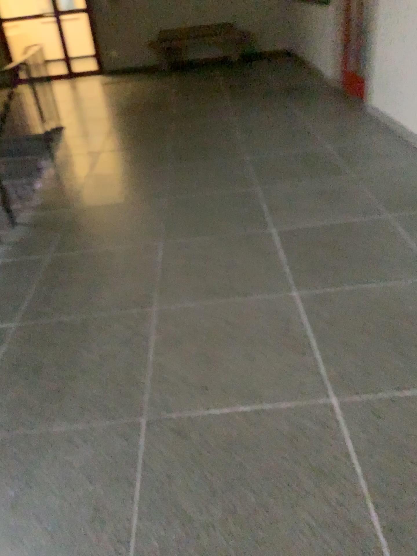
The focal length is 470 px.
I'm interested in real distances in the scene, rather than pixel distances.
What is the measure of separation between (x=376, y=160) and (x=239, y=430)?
8.95 feet

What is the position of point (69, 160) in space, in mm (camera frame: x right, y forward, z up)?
(-1274, 4324, 1027)

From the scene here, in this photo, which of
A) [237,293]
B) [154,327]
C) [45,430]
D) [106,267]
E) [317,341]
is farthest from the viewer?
[106,267]

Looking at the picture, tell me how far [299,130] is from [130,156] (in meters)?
1.63

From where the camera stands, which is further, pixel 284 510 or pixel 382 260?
pixel 382 260

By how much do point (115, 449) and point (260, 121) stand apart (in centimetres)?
399

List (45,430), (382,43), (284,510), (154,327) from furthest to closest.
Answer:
1. (382,43)
2. (154,327)
3. (45,430)
4. (284,510)

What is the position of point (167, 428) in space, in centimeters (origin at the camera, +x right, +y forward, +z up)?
(-14, 166, -55)

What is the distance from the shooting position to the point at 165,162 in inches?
161

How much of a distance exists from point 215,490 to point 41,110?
13.0 feet

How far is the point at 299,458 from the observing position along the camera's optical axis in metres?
1.50

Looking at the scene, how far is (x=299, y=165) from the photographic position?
3701 mm

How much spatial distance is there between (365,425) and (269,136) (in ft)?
10.9

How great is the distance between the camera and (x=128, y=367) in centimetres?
195

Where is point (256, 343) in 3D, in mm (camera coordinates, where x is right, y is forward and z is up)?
(208, 1993, -303)

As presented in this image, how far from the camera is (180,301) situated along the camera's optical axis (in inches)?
90.8

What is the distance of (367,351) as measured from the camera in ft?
6.16

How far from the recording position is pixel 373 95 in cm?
470

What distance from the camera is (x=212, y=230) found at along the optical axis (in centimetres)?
293

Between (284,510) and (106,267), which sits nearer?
(284,510)

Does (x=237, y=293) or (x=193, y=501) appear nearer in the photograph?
(x=193, y=501)

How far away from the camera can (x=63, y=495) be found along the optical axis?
1.48 metres

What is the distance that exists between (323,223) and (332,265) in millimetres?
478
